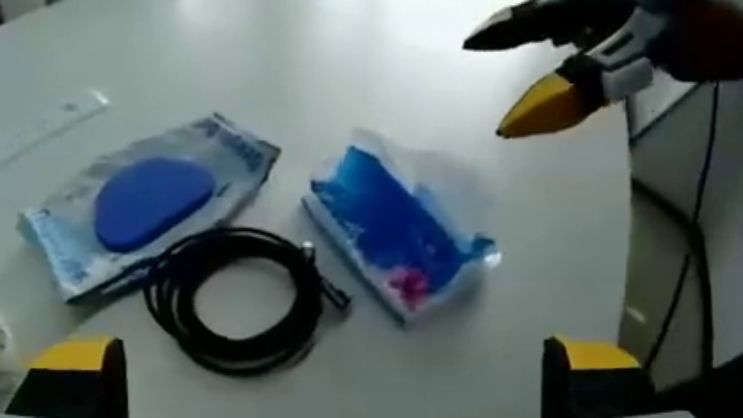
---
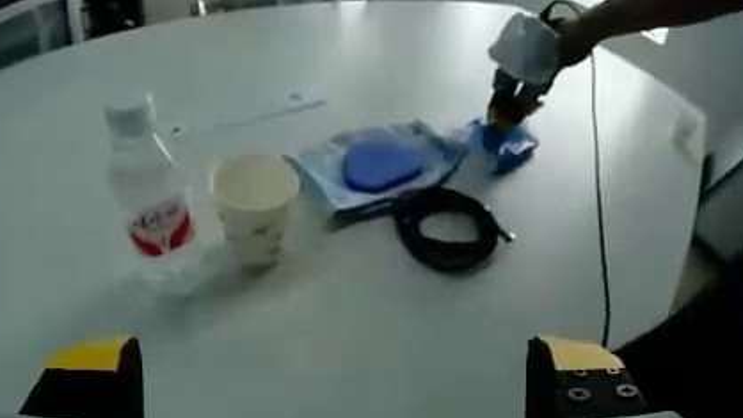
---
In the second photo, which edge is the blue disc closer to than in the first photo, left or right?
right

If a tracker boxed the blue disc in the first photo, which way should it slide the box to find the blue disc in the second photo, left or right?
right

